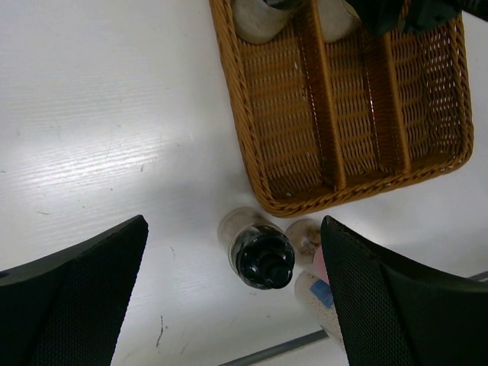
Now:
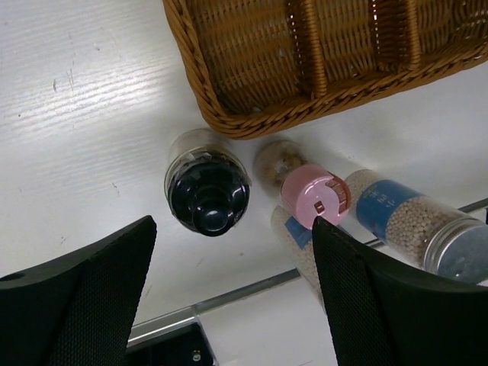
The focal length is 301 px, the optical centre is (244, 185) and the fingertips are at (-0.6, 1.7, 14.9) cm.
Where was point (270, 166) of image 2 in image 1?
[297, 240]
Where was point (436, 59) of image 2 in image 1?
[421, 166]
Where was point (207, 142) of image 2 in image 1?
[256, 218]
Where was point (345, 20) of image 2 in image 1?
[354, 134]
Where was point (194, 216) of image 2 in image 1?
[264, 273]
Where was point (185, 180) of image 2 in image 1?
[252, 246]
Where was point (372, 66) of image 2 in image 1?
[374, 167]
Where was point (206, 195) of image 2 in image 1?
[271, 258]
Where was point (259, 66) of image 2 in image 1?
[293, 163]
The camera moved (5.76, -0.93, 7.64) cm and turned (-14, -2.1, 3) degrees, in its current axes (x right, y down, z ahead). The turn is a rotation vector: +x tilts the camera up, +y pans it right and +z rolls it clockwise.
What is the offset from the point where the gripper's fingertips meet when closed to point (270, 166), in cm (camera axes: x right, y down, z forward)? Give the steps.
In image 1: (297, 240)
Lens distortion: small
With the camera's turn undone = (297, 240) rotated by (14, 2.1, -3) degrees = (309, 163)
Disparity in x = 309 − 270 = 39 px
Pixels from centre = 309 − 244 = 65 px
Depth = (focal length × move right − pixels from centre × move ahead) / disparity = (301 × 5.76 − 65 × 7.64) / 39 = (1733.76 − 496.6) / 39 = 1237.16 / 39 = 31.7 cm
Right of the camera = (x − centre x) × depth / focal length = (270 − 244) × 31.7 / 301 = 2.7 cm
Down from the camera = (y − centre y) × depth / focal length = (166 − 185) × 31.7 / 301 = -2.0 cm
From the fingertips = (right, down, depth) − fingertips = (2.7, -2.0, 31.7) − (-0.6, 1.7, 14.9) = (3.3, -3.7, 16.8) cm
Would the fingertips close on that exact spot? no
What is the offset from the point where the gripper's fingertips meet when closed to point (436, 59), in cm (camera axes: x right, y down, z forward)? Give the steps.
In image 1: (421, 166)
Lens distortion: small
With the camera's turn undone = (421, 166) rotated by (14, 2.1, -3) degrees = (443, 78)
Disparity in y = 78 − 59 = 19 px
Pixels from centre = 78 − 185 = -107 px
Depth = (focal length × move down − pixels from centre × move ahead) / disparity = (301 × (-0.93) − (-107) × 7.64) / 19 = (-279.93 − (-817.48)) / 19 = 537.55 / 19 = 28.3 cm
Right of the camera ≈ 18.4 cm
Down from the camera ≈ -12.0 cm
From the fingertips = (right, down, depth) − fingertips = (18.4, -12.0, 28.3) − (-0.6, 1.7, 14.9) = (19.0, -13.7, 13.4) cm
Would the fingertips close on that exact spot? no
